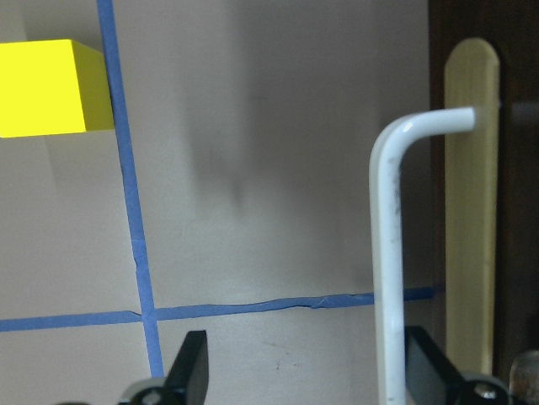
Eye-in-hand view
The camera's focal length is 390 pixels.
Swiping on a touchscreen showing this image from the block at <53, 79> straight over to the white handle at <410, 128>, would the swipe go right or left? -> right
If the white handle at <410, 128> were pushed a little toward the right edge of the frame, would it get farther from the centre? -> yes
